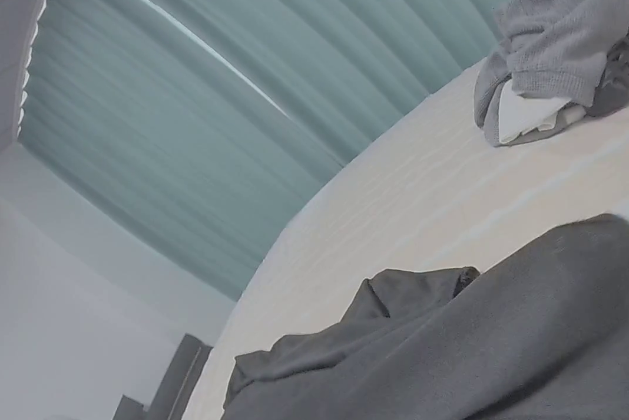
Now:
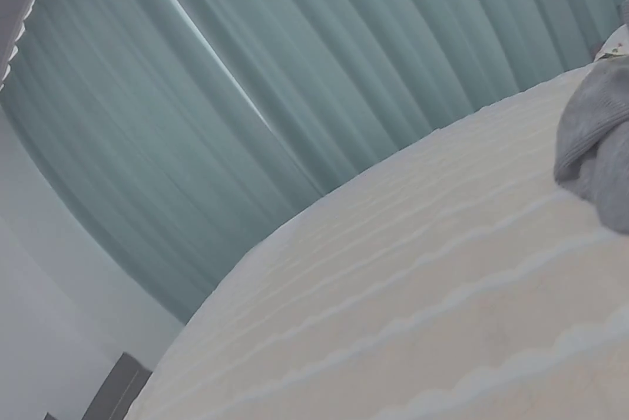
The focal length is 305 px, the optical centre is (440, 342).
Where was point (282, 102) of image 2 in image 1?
[295, 92]
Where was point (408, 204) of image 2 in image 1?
[403, 159]
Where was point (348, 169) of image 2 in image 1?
[362, 139]
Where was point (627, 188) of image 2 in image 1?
[494, 122]
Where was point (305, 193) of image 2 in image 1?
[328, 166]
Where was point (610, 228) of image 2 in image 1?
[492, 145]
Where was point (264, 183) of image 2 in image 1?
[291, 165]
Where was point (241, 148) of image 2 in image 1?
[266, 138]
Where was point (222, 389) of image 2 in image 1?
[295, 292]
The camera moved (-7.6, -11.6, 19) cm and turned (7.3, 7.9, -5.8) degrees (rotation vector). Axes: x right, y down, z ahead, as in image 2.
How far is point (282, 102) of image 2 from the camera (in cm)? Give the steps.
In image 1: (295, 92)
Lens distortion: too large to triangulate
Depth ~ 99.8 cm
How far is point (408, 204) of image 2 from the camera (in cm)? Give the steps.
In image 1: (403, 159)
Lens distortion: too large to triangulate
Depth ~ 41.3 cm
